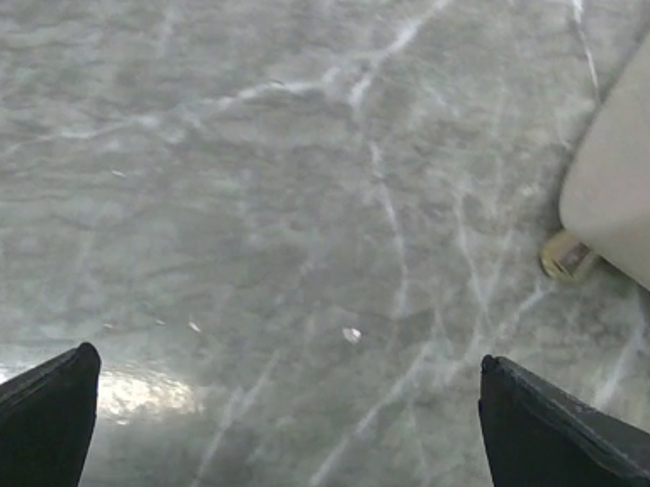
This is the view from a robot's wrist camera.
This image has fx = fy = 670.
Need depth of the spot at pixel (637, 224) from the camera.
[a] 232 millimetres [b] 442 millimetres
[a]
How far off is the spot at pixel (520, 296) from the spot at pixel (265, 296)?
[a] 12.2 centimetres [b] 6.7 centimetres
[a]
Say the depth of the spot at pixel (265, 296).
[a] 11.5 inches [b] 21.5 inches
[a]
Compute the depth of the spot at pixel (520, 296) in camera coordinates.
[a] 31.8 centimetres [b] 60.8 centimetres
[a]
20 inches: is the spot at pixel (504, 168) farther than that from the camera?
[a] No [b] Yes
[a]
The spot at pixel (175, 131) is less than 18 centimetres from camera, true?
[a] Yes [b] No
[b]
